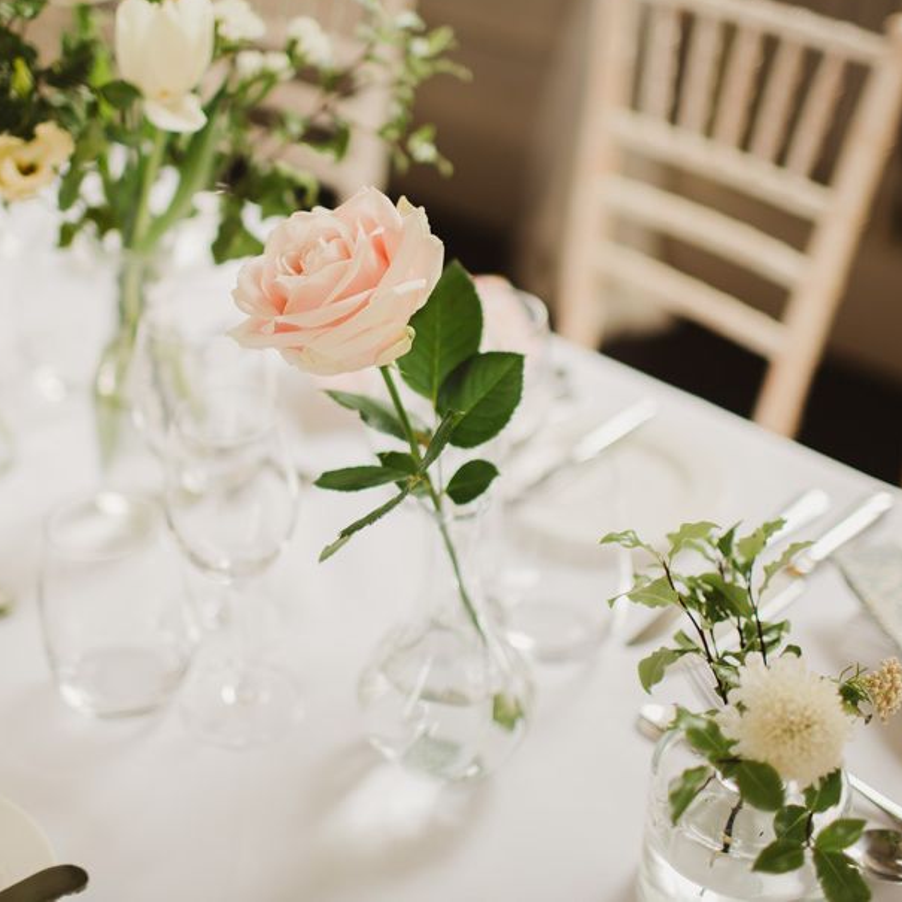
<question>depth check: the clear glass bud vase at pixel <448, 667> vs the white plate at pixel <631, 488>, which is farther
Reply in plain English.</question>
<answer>Of the clear glass bud vase at pixel <448, 667> and the white plate at pixel <631, 488>, the more distant from the viewpoint is the white plate.</answer>
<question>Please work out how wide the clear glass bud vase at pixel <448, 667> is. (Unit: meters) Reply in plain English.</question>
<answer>The true width of the clear glass bud vase at pixel <448, 667> is 0.081m.</answer>
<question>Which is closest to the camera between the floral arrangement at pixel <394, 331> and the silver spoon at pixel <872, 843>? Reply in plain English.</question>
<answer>Of the floral arrangement at pixel <394, 331> and the silver spoon at pixel <872, 843>, the lower depth value goes to the floral arrangement.</answer>
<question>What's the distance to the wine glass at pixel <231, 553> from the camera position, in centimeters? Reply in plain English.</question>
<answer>Looking through the camera, the wine glass at pixel <231, 553> is about 97.5cm away.</answer>
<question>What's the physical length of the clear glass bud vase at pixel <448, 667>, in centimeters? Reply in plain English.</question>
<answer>The physical length of the clear glass bud vase at pixel <448, 667> comes to roughly 13.7cm.</answer>
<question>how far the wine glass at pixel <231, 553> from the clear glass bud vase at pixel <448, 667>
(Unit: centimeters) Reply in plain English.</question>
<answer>From the wine glass at pixel <231, 553> to the clear glass bud vase at pixel <448, 667> it is 12.7cm.</answer>
